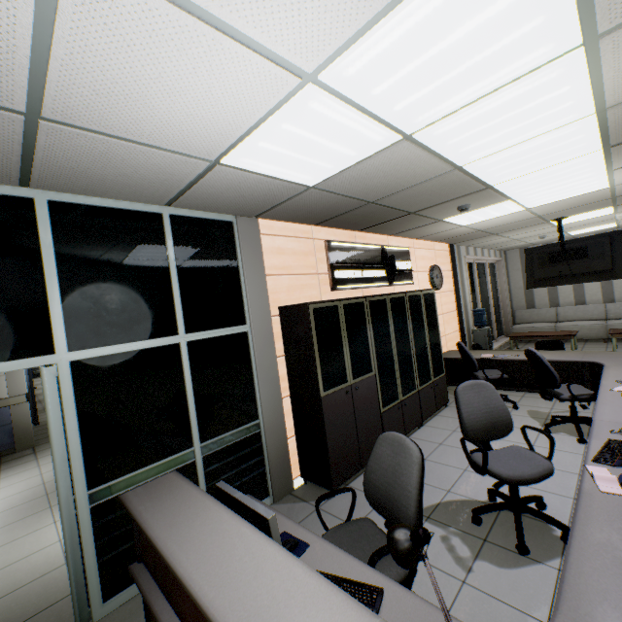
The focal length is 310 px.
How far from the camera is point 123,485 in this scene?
102 inches

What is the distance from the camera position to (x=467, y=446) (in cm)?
424

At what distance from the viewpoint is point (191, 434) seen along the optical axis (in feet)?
9.87

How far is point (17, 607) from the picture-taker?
2582mm

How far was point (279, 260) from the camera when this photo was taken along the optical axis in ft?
12.9

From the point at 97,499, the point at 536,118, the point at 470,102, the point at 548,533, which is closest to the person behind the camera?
the point at 470,102

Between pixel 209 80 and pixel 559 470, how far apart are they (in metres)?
4.76

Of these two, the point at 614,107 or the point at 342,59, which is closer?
the point at 342,59

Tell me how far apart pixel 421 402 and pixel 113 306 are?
176 inches

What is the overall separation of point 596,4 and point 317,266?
131 inches

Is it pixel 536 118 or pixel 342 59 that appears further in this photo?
pixel 536 118

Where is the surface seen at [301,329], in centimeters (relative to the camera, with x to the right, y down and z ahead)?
(-11, 22, 357)

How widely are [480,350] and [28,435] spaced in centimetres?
972

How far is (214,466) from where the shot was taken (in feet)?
10.3

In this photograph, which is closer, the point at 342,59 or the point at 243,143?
the point at 342,59

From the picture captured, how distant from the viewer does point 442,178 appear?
10.4 feet

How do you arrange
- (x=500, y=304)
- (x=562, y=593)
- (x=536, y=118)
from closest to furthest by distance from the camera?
(x=562, y=593) < (x=536, y=118) < (x=500, y=304)

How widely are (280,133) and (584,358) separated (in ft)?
19.1

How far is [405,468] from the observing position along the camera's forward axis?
1993 millimetres

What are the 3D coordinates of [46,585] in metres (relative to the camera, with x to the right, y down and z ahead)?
(-2.37, 2.45, 2.78)

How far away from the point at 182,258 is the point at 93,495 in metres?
2.12

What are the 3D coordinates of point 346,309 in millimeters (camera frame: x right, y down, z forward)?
(446, -18, 3912)

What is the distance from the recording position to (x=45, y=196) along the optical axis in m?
2.37
